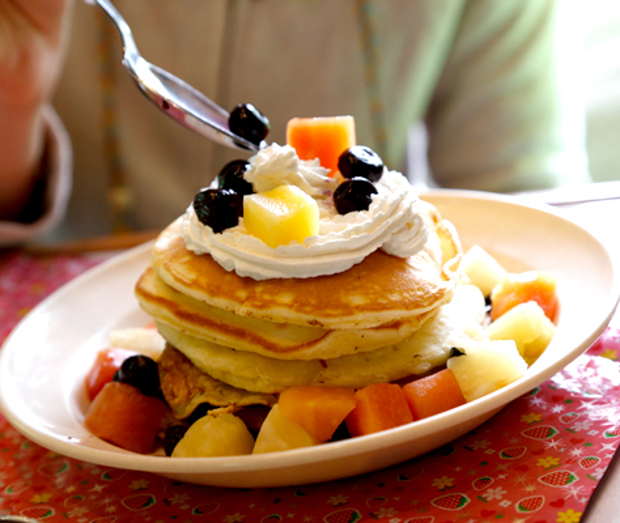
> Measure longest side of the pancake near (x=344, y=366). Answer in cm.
Approximately 9.4 cm.
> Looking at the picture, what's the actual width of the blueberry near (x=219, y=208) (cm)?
1.7 cm wide.
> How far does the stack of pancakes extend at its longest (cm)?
Approximately 10.6 cm.
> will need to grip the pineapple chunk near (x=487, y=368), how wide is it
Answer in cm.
Approximately 2.1 cm.
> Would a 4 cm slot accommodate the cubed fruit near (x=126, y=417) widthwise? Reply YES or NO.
YES
